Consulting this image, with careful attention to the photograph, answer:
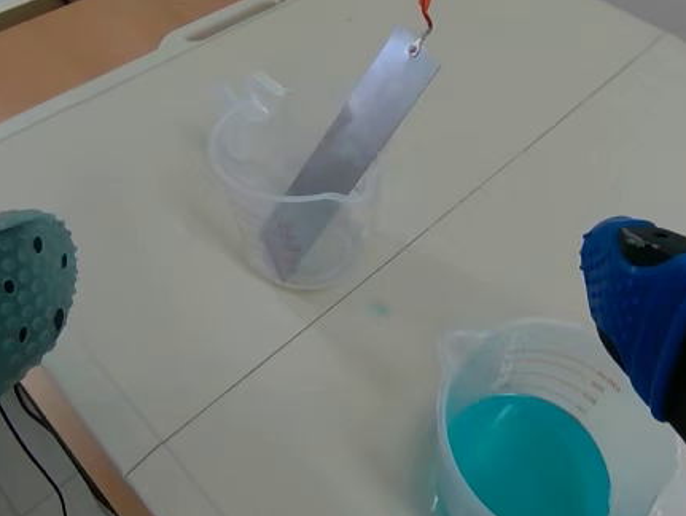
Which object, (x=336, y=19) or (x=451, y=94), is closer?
(x=451, y=94)

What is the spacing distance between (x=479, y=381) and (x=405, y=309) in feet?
0.302

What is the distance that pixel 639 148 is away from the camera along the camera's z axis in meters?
0.447

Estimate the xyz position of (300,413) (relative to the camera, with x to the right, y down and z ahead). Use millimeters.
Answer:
(-22, 80, 331)

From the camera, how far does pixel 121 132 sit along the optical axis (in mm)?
446

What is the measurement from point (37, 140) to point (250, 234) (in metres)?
0.203

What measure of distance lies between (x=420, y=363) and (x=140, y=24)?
745 mm

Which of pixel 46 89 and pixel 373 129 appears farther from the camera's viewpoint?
pixel 46 89

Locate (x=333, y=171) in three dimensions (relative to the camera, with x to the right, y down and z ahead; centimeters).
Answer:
(-0.5, -4.8, 34.4)

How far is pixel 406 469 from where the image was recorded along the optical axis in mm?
314

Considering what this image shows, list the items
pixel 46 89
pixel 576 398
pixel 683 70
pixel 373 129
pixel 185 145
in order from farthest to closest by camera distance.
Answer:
1. pixel 46 89
2. pixel 683 70
3. pixel 185 145
4. pixel 373 129
5. pixel 576 398

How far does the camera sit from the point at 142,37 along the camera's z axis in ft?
2.856

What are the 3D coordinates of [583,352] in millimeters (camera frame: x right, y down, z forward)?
(104, 41, 266)

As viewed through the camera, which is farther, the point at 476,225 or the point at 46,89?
the point at 46,89

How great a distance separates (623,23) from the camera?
1.767 feet

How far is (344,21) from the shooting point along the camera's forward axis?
0.530 meters

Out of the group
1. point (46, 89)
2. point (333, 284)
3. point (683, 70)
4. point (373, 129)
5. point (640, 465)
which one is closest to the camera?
point (640, 465)

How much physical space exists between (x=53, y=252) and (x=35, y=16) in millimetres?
961

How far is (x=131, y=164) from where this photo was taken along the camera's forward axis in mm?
430

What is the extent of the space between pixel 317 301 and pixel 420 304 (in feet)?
0.200

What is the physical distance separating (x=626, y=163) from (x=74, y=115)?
0.401m

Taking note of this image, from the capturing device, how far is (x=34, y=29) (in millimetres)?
877

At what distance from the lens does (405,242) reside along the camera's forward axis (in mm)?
396
